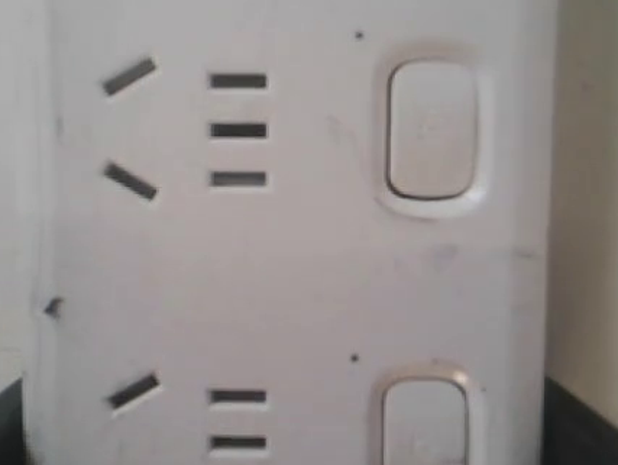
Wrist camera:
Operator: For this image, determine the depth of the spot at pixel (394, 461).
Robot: About 7.9 centimetres.
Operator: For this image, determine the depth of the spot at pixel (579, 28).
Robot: About 11.3 centimetres.
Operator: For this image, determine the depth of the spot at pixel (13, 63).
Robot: About 12.3 centimetres.
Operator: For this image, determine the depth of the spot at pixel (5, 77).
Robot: About 12.4 centimetres.
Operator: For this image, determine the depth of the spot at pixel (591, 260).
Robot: About 11.6 centimetres.
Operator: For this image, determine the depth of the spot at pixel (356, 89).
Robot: About 7.7 centimetres.
